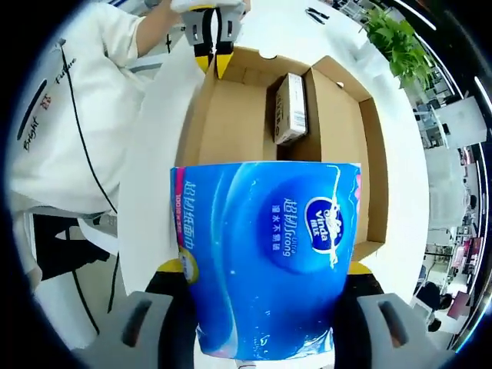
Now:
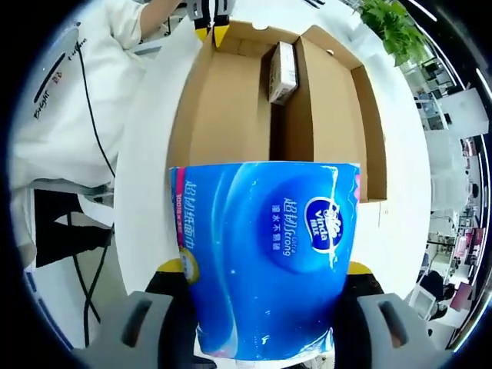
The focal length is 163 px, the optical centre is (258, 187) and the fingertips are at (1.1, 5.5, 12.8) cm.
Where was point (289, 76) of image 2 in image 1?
[298, 120]
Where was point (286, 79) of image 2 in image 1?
[295, 124]
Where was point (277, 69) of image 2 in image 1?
[285, 108]
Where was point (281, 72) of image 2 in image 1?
[290, 114]
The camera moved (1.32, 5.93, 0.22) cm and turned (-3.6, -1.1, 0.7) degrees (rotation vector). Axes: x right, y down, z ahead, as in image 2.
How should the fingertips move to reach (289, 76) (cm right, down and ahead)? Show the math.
Same point in image 1: (298, 120)
Lens distortion: too large to triangulate
Estimated depth ≈ 20.6 cm
Right of the camera ≈ 4.7 cm
Down from the camera ≈ -17.2 cm
From the fingertips = (right, down, depth) - fingertips = (4.7, -17.2, 20.6) - (1.1, 5.5, 12.8) = (3.6, -22.7, 7.8) cm
Between the fingers? no
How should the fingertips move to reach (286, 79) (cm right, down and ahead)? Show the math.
Same point in image 1: (295, 124)
Lens distortion: too large to triangulate
Estimated depth ≈ 20.4 cm
Right of the camera ≈ 4.2 cm
Down from the camera ≈ -16.3 cm
From the fingertips = (right, down, depth) - fingertips = (4.2, -16.3, 20.4) - (1.1, 5.5, 12.8) = (3.1, -21.8, 7.6) cm
Between the fingers? no
